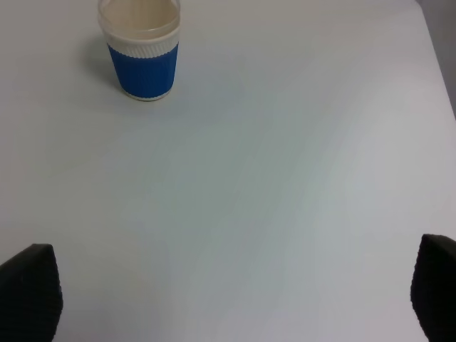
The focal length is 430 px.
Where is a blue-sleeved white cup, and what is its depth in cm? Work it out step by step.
Location: (141, 74)
Opposite edges: (109, 50), (177, 50)
Apparent size = 177 − 109 = 68 px
Actual size ≈ 5.1 cm
Depth = focal length × actual size / apparent size = 430 × 5.1 / 68 = 32.2 cm
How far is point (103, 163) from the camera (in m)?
0.33
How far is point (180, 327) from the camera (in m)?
0.26
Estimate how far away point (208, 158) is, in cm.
34.5
